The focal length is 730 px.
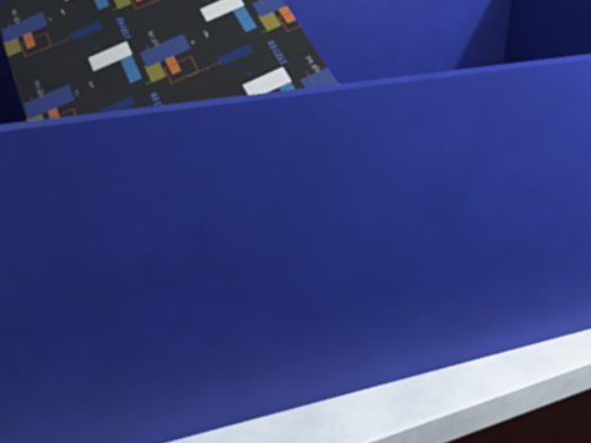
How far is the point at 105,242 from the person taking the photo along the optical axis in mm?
391

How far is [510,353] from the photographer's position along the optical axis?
53.7 centimetres

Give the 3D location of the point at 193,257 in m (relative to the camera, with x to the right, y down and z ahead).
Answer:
(-0.057, 0.020, 0.413)

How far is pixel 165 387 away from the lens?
44.7 centimetres

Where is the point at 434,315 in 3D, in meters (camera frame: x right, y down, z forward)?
(0.096, 0.064, 0.497)

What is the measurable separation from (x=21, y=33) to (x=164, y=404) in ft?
1.08

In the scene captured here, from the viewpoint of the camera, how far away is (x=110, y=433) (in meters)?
0.45

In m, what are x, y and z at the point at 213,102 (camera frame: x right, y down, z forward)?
(-0.042, -0.061, 0.379)

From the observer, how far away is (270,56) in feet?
1.73

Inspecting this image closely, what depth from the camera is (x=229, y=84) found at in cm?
51.9

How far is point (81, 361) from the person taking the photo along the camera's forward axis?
41.9 cm

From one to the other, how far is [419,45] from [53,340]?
1.907ft

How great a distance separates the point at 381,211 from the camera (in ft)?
1.45

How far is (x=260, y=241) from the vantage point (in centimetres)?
42.3

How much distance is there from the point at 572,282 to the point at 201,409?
283mm
